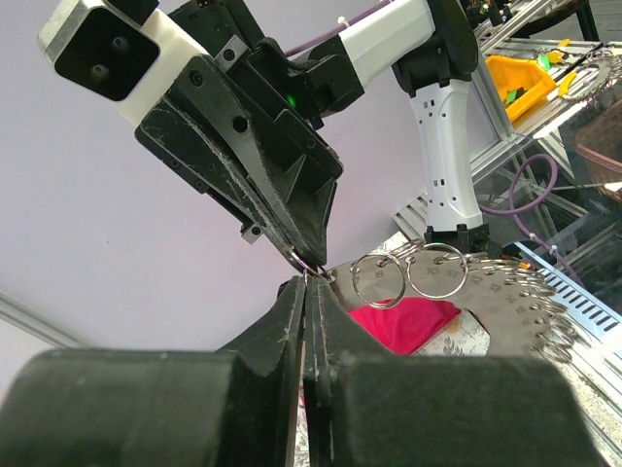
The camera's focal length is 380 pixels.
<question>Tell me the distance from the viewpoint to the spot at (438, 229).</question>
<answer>About 0.521 meters</answer>
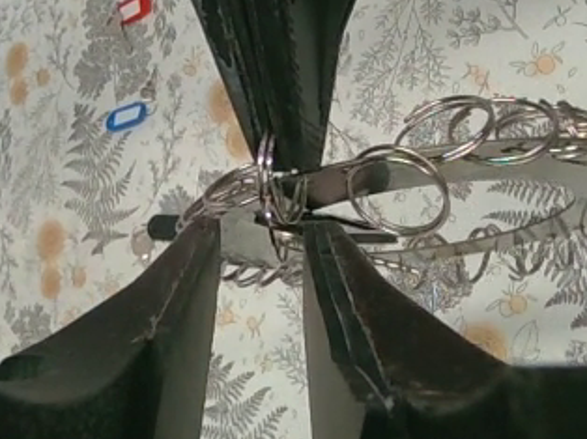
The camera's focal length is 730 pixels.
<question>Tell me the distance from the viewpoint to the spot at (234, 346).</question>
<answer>About 0.576 meters</answer>
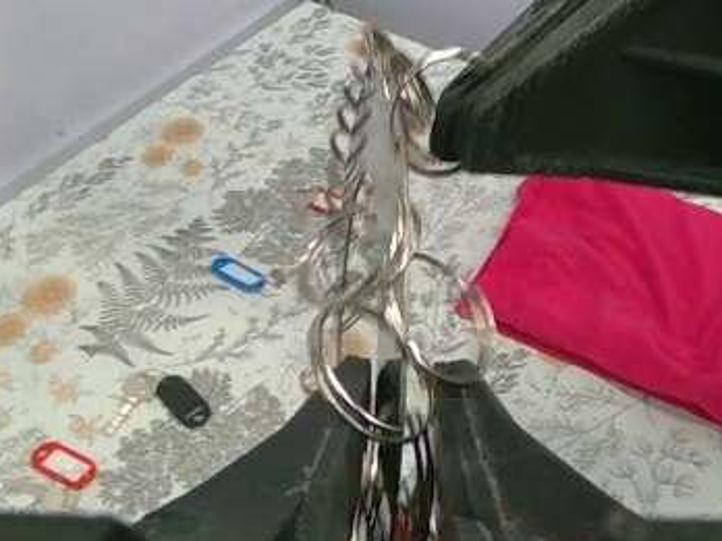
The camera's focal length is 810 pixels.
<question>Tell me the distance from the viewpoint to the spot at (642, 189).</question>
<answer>About 0.683 meters</answer>
